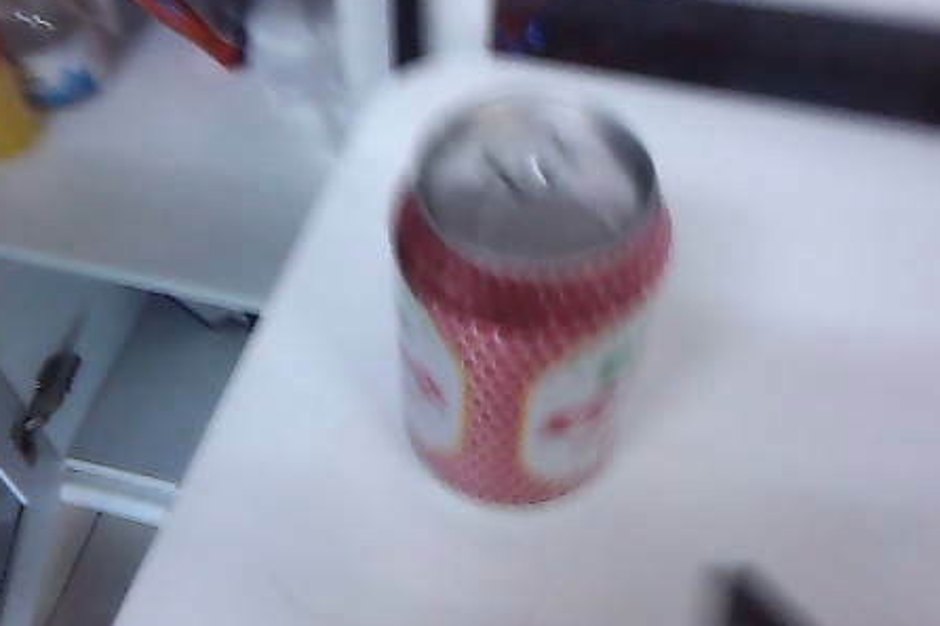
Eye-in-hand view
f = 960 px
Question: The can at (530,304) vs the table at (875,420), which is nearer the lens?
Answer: can

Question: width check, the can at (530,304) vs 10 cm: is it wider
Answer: No.

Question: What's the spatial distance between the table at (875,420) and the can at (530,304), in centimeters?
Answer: 15.8

